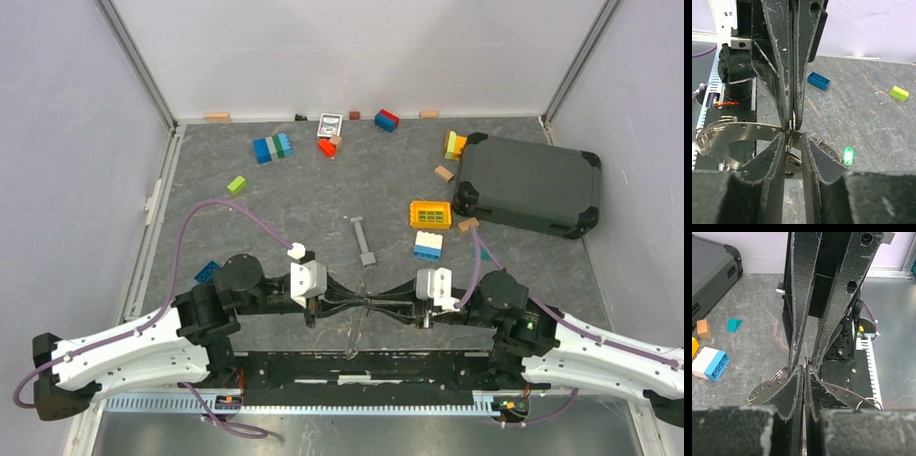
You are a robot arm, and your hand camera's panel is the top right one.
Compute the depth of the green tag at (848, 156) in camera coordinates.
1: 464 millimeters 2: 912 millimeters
1
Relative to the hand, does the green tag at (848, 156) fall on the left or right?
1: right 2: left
1
